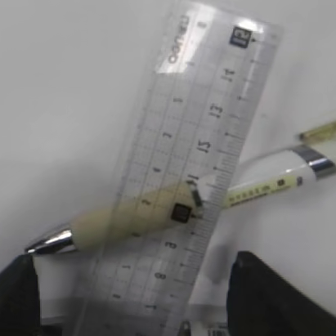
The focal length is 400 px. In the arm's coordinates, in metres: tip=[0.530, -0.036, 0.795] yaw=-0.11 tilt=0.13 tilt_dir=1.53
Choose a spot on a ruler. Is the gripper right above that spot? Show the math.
Ruler: pixel (186, 188)
Where the gripper would land: (131, 265)
Gap right in the image ~ 0.015 m
Gap up in the image ~ 0.025 m
Image right, in the arm's axes = (cos(yaw), sin(yaw)) = (cos(-0.11), sin(-0.11)) = (0.994, -0.110)
Image up, in the arm's axes = (-sin(yaw), cos(yaw)) = (0.110, 0.994)
Move = gap right * image right + gap up * image up = 0.015 * (0.994, -0.110) + 0.025 * (0.110, 0.994) = (0.018, 0.023) m
Target = tip + move = (0.530, -0.036) + (0.018, 0.023) = (0.548, -0.013) m
Distance to move = sqrt(0.018**2 + 0.023**2) = 0.029 m
Lined up (within 0.02 m)? 0.029 >= 0.02, so no
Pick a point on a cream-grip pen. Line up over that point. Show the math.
Cream-grip pen: pixel (196, 204)
Where the gripper would land: (131, 265)
Gap right in the image ~ 0.018 m
Gap up in the image ~ 0.020 m
Image right, in the arm's axes = (cos(yaw), sin(yaw)) = (cos(-0.11), sin(-0.11)) = (0.994, -0.110)
Image up, in the arm's axes = (-sin(yaw), cos(yaw)) = (0.110, 0.994)
Move = gap right * image right + gap up * image up = 0.018 * (0.994, -0.110) + 0.020 * (0.110, 0.994) = (0.020, 0.018) m
Target = tip + move = (0.530, -0.036) + (0.020, 0.018) = (0.550, -0.018) m
Distance to move = sqrt(0.020**2 + 0.018**2) = 0.027 m
Lined up before moving (within 0.02 m)? 0.027 >= 0.02, so no
